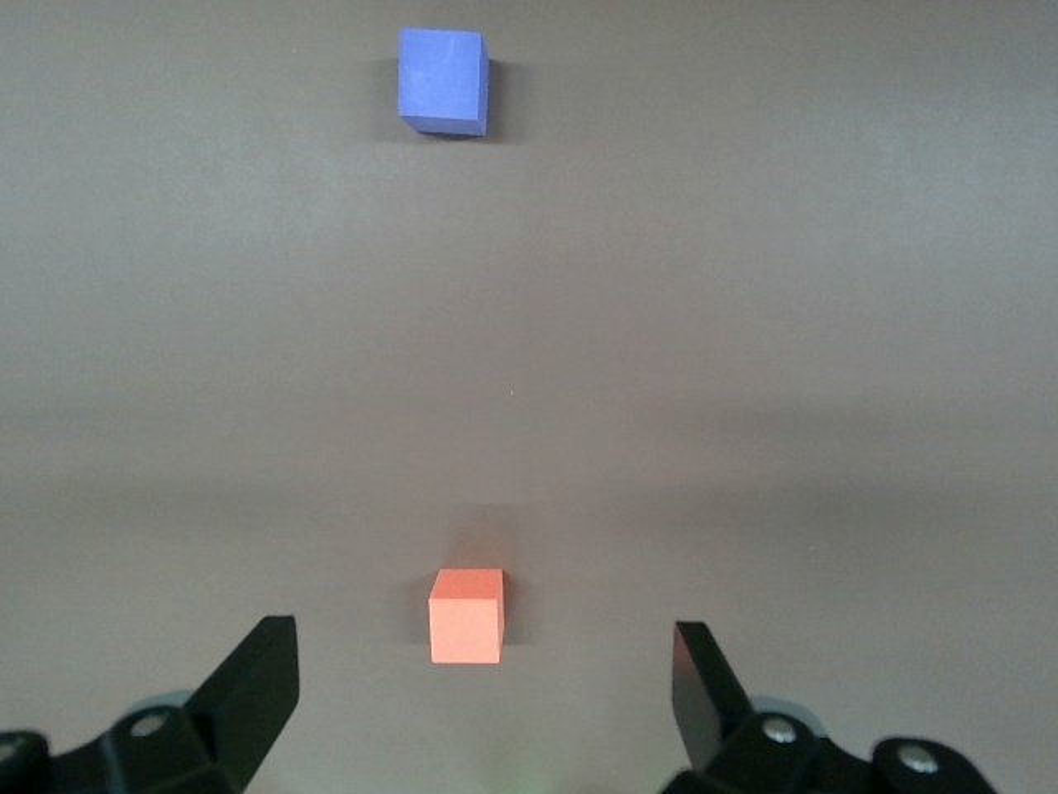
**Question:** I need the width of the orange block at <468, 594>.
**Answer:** Edge to edge, the orange block at <468, 594> spans 64 millimeters.

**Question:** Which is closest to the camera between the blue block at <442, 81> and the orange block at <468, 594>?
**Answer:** In this photo, of the blue block at <442, 81> and the orange block at <468, 594>, the one closer to the camera is the blue block.

